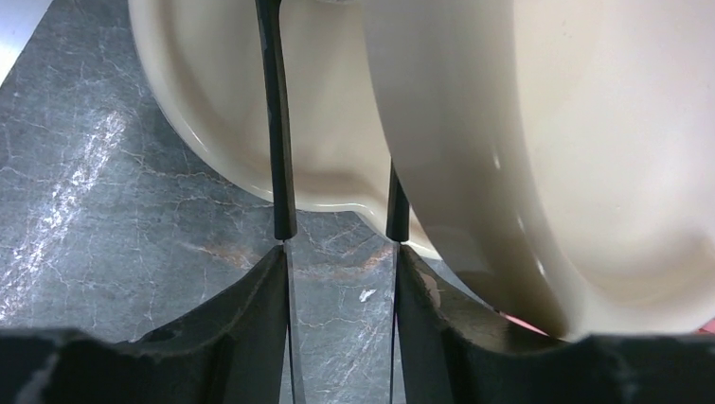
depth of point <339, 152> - 0.20 m
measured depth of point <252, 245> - 0.20 m
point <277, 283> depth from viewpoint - 0.12 m
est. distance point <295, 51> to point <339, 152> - 0.05 m
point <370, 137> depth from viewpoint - 0.20 m
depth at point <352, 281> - 0.22 m
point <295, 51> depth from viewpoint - 0.18 m
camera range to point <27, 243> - 0.16 m
